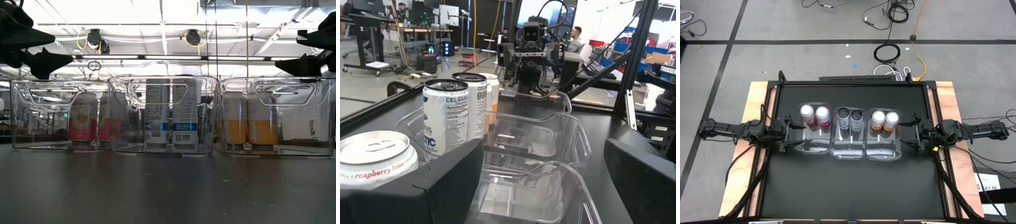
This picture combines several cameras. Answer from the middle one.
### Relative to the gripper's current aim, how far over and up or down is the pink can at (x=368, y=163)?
Left by 5.2 inches, down by 1.4 inches

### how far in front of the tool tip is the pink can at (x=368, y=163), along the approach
Approximately 1.4 inches

